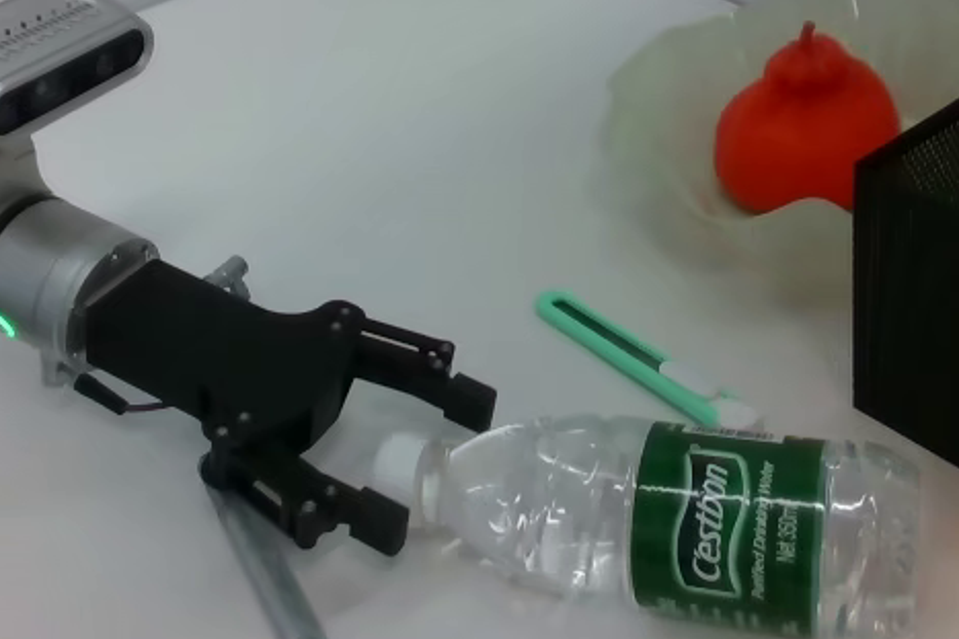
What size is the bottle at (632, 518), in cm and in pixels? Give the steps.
Actual span ≈ 17.3 cm
Opposite edges: (382, 492), (915, 549)
Span in the image = √((915 - 382)² + (549 - 492)²) = 536 px
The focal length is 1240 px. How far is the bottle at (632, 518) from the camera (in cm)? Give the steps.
Depth = focal length × actual span / span in the image = 1240 × 17.3 / 536 = 40.0 cm
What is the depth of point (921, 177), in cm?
44.3
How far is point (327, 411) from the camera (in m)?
0.450
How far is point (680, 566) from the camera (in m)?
0.380
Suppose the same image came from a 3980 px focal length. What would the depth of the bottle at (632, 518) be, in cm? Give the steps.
Depth = focal length × actual span / span in the image = 3980 × 17.3 / 536 = 128.5 cm
